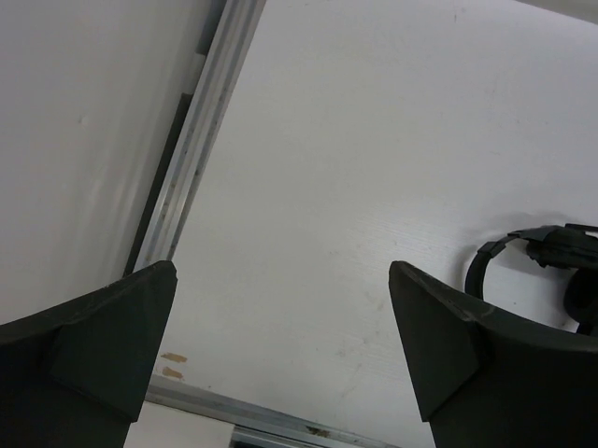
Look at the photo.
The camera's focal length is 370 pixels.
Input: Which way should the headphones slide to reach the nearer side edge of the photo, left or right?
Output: right
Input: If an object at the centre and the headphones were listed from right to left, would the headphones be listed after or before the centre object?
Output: before
